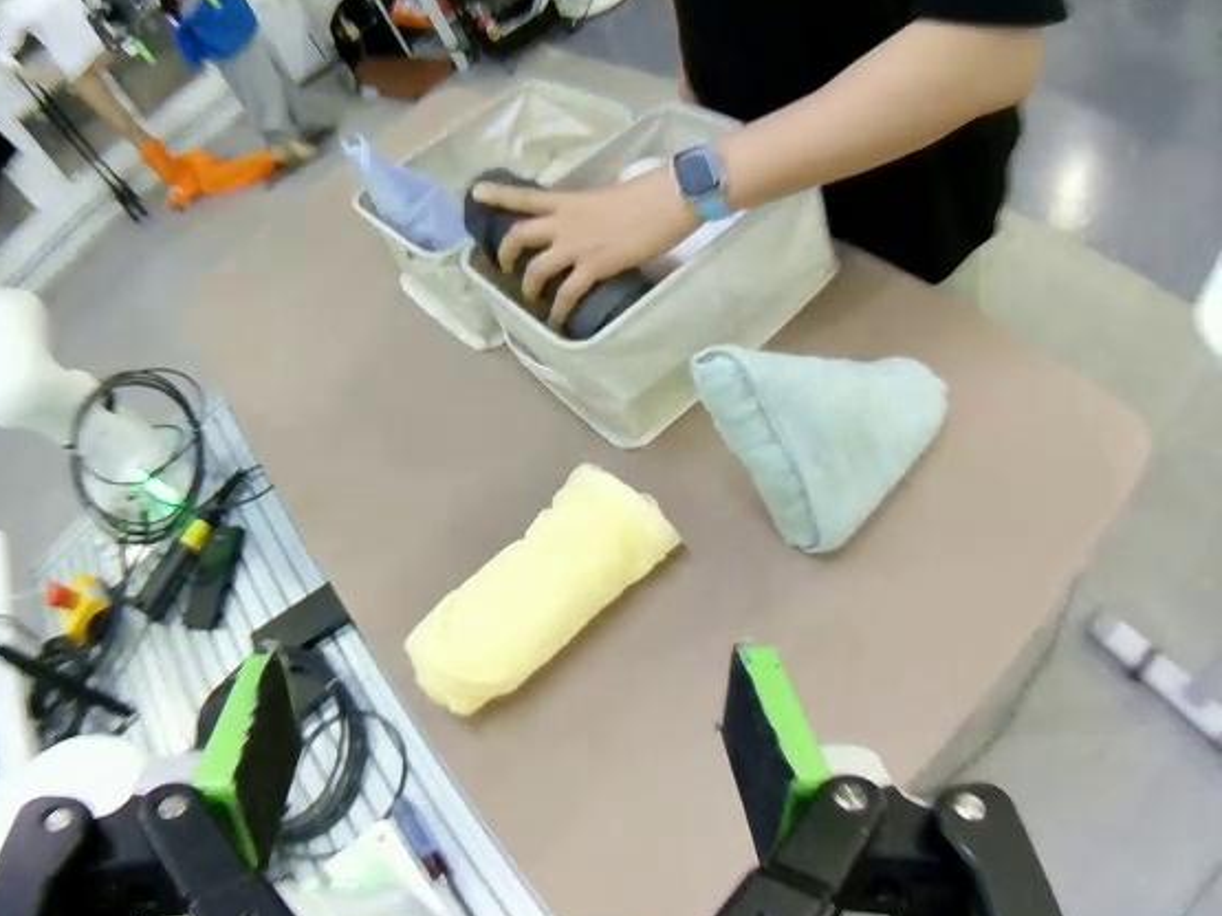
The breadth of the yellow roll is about 8.7cm.
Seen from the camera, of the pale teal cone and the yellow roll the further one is the yellow roll.
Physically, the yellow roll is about 22.3cm in length.
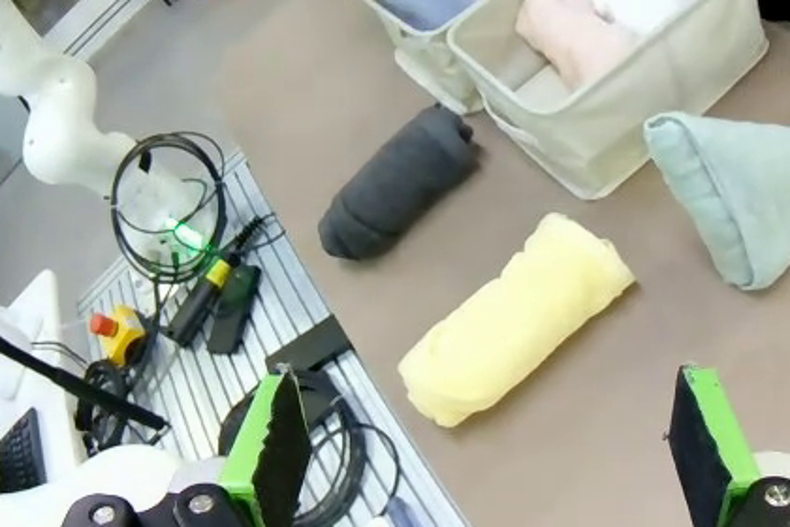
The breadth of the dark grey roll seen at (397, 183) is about 9.0cm.
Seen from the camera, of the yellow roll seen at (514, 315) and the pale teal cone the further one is the yellow roll.
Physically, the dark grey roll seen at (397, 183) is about 21.5cm in length.
